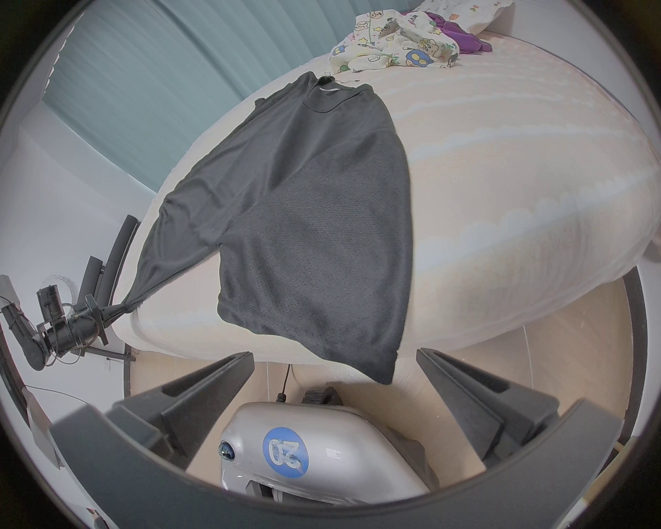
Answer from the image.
(1) I'm trying to figure out how much farther back pixel [264, 392] is than pixel [437, 310]. Any idea?
Solution: 43 centimeters
(2) I'd like the distance from the camera to pixel [456, 300].
Solution: 9 centimeters
(3) Work out how far pixel [289, 373] is from pixel [257, 309].
Solution: 52 centimeters
(4) Now determine: pixel [229, 293] or pixel [289, 373], which is farther from the camera?
Solution: pixel [289, 373]
(5) Please report the distance between the lens and pixel [257, 309].
Solution: 11 centimeters
(6) Quick sanity check: pixel [272, 284] more than 20 centimeters out from the camera? Yes or no?
Solution: no
